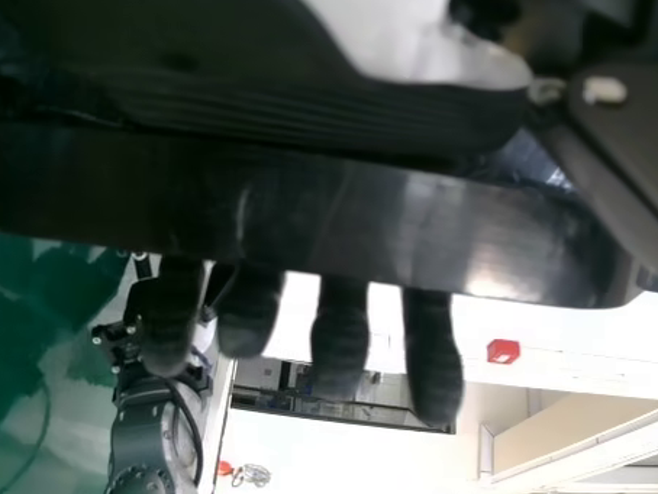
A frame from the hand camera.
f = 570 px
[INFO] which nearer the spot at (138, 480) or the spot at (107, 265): The spot at (138, 480).
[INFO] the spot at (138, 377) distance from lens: 319 millimetres.
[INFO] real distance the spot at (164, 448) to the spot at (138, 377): 57 millimetres.
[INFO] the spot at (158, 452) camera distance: 275 millimetres.
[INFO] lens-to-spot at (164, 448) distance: 277 millimetres.
